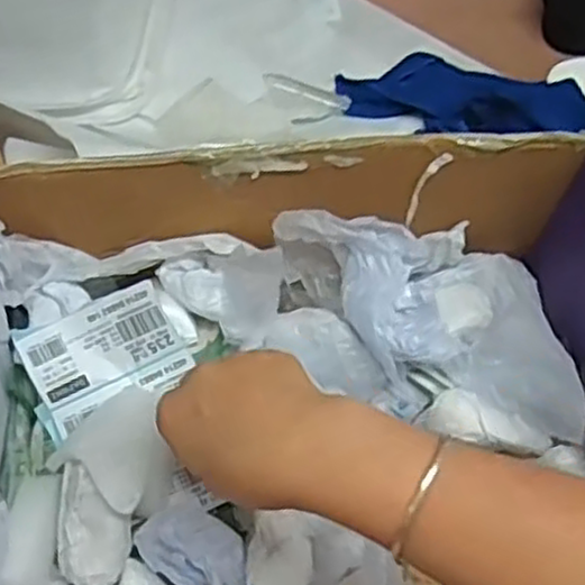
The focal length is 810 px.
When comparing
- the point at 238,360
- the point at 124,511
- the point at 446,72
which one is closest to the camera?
the point at 238,360

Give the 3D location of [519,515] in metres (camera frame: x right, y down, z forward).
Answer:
(0.083, 0.083, 0.296)

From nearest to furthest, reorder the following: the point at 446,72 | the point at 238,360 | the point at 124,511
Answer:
the point at 238,360, the point at 124,511, the point at 446,72

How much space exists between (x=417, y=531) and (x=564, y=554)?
0.06m

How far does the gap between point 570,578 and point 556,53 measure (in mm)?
561

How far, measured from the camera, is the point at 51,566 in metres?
0.47

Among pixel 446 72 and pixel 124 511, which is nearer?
pixel 124 511

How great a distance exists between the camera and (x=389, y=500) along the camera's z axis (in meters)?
0.32

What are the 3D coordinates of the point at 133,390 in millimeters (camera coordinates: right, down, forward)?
(-105, 65, 524)

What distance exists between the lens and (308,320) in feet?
1.71

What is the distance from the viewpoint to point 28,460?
516 mm

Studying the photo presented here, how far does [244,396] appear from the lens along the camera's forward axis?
37.6cm

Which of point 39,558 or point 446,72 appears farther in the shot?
point 446,72

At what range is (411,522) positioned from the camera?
0.32m

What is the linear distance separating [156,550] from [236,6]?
51.1 cm

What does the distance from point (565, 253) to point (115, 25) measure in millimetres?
409

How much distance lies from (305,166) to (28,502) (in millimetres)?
269

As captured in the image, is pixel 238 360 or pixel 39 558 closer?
pixel 238 360

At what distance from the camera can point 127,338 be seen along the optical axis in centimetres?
52.2

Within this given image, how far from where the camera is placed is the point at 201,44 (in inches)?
29.22

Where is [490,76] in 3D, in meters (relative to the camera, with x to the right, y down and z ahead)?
(0.160, -0.173, 0.697)

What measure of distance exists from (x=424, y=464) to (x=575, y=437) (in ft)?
0.72

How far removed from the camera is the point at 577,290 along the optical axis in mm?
533
